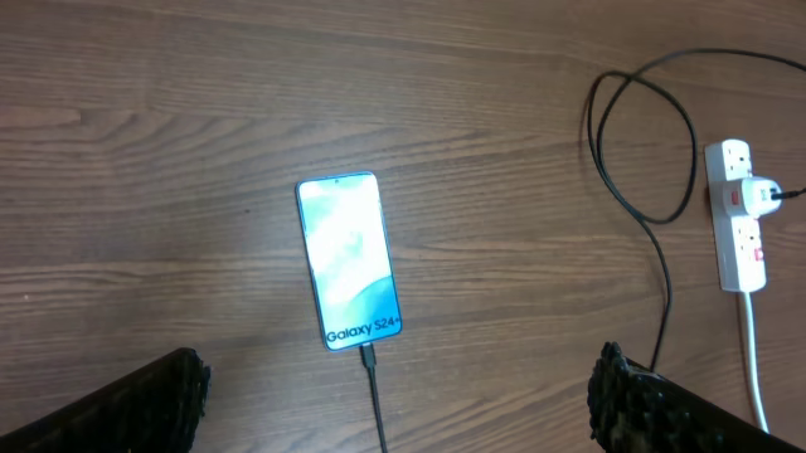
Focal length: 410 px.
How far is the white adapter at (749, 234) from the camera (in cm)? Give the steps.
Actual size ≈ 20.5 cm
Endpoints: (738, 140), (756, 290)
Apparent size = sqrt((756 - 738)^2 + (290 - 140)^2) = 151 px
Distance from the camera = focal length * actual size / apparent size = 410 * 20.5 / 151 = 55.7 cm
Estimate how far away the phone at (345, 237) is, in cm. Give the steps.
Actual size ≈ 15.6 cm
Endpoints: (334, 176), (365, 342)
Apparent size = sqrt((365 - 334)^2 + (342 - 176)^2) = 169 px
Distance from the camera = focal length * actual size / apparent size = 410 * 15.6 / 169 = 37.8 cm
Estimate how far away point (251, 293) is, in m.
0.357
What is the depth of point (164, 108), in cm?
34.5
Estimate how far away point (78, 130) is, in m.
0.323
